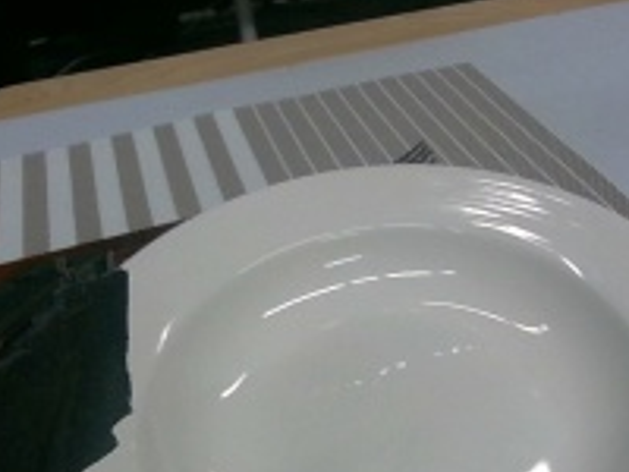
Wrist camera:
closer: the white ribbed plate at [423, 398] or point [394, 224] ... white ribbed plate at [423, 398]
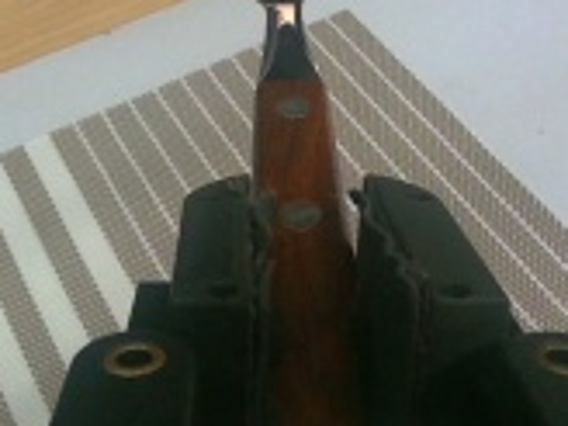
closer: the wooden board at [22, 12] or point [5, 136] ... point [5, 136]
